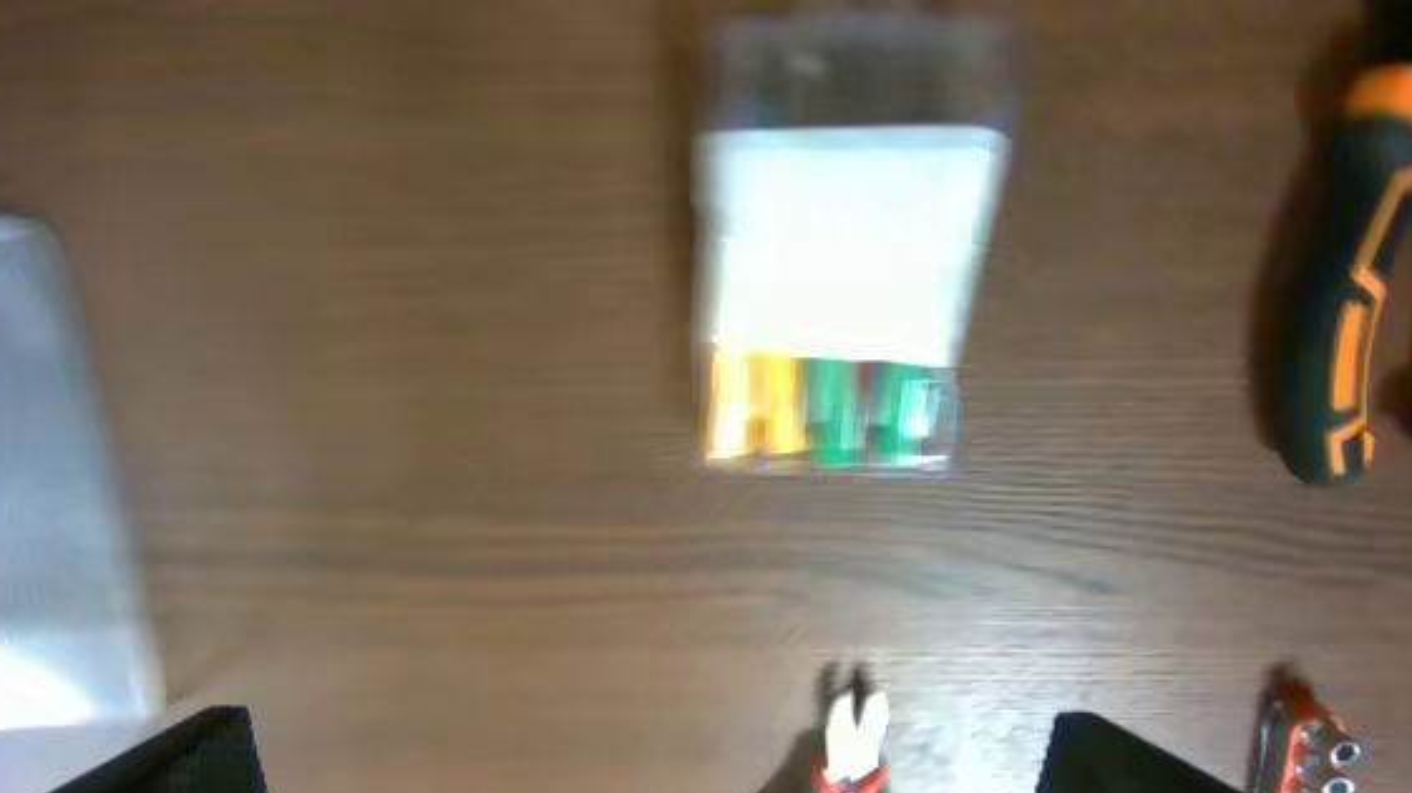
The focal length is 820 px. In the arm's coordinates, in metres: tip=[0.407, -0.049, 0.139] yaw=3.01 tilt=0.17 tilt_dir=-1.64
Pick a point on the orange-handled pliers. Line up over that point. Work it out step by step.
Orange-handled pliers: pixel (854, 779)
Going straight down, the gripper lands at: (651, 438)
Error right in the image ≈ 0.065 m
Error up in the image ≈ -0.111 m
Image right, in the arm's axes = (cos(yaw), sin(yaw)) = (cos(3.01), sin(3.01)) = (-0.991, 0.131)
Image up, in the arm's axes = (-sin(yaw), cos(yaw)) = (-0.131, -0.991)
Move = error right * image right + error up * image up = 0.065 * (-0.991, 0.131) + (-0.111) * (-0.131, -0.991) = (-0.050, 0.119) m
Target = tip + move = (0.407, -0.049) + (-0.050, 0.119) = (0.357, 0.070) m
Distance to move = sqrt((-0.050)^2 + 0.119^2) = 0.129 m
Lined up already (within 0.02 m)? 0.129 >= 0.02, so no
